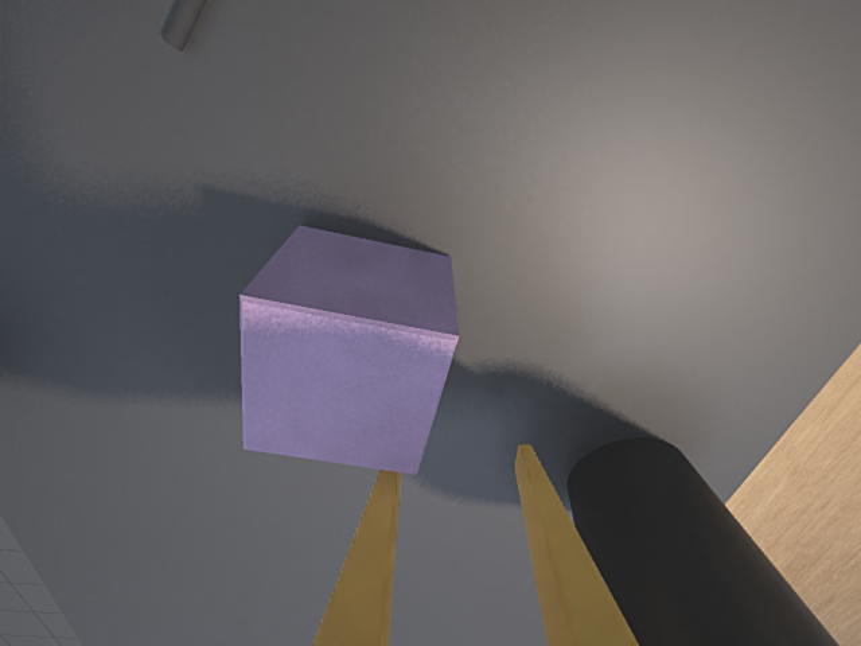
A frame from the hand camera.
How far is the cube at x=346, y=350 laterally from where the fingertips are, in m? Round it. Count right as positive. -0.03
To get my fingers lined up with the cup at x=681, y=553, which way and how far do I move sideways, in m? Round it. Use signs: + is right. 0.06
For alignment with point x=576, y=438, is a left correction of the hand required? Nope.
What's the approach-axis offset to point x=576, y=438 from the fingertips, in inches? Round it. 1
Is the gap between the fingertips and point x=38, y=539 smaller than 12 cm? Nope.
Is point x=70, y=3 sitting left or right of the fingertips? left
